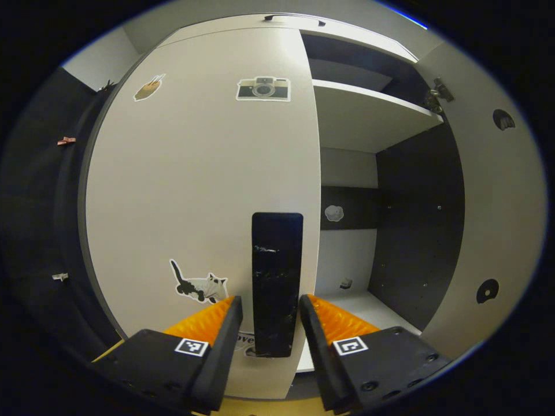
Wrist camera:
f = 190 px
(1) what depth is pixel (262, 250) at
Solution: 10.5 centimetres
(2) Between pixel (271, 121) and pixel (275, 309), which is at greater depth?
Solution: pixel (271, 121)
(3) I want to know how far pixel (144, 149) is from the camera.
Solution: 13.4 centimetres
(4) which of pixel (424, 230) and pixel (378, 200) does the camera see from farther away
Solution: pixel (378, 200)
(5) What is the true 3D distance from pixel (353, 184) to pixel (144, 149)?
Solution: 44.1 centimetres
